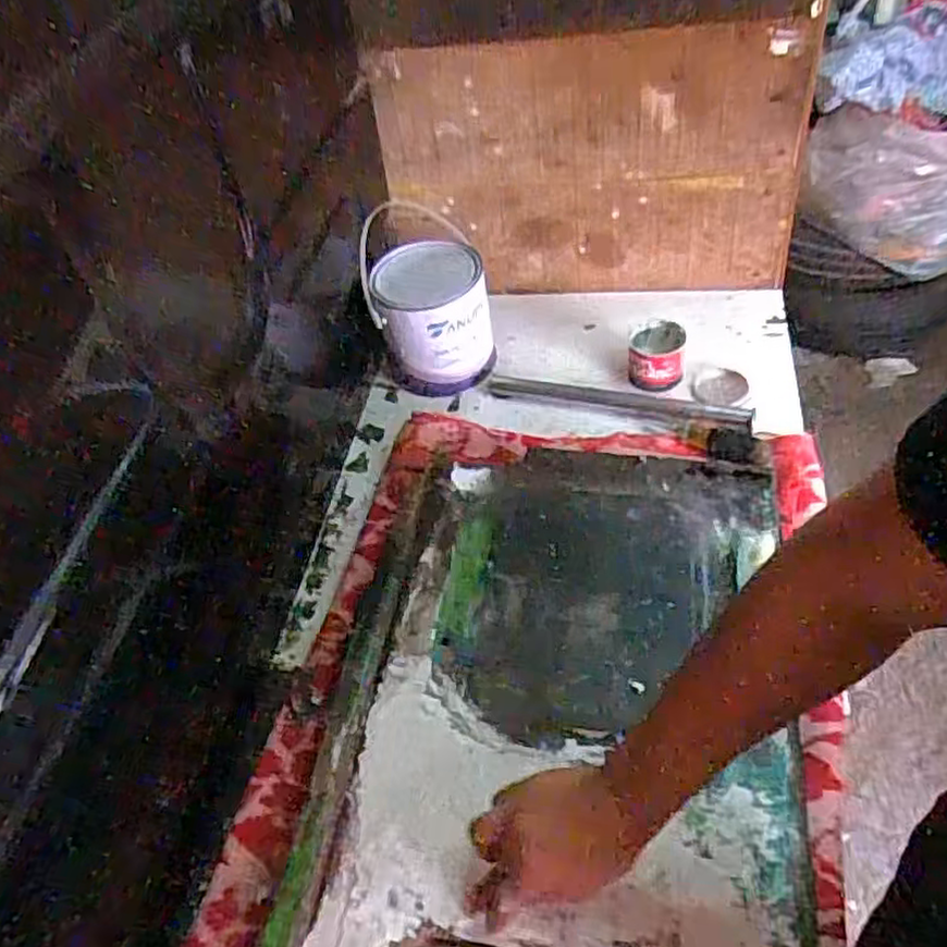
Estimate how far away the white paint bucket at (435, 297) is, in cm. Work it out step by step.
Edges: (410, 202), (441, 394)
Actual size ≈ 26.3 cm
Apparent size = √((441 − 410)² + (394 − 202)²) = 194 px
Focal length ≈ 760 px
Distance from the camera = focal length × actual size ÷ apparent size = 760 × 26.3 ÷ 194 = 103.0 cm
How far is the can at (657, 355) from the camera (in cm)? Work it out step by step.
Edges: (657, 319), (657, 392)
Actual size ≈ 9.4 cm
Apparent size = 392 − 319 = 73 px
Distance from the camera = focal length × actual size ÷ apparent size = 760 × 9.4 ÷ 73 = 97.9 cm
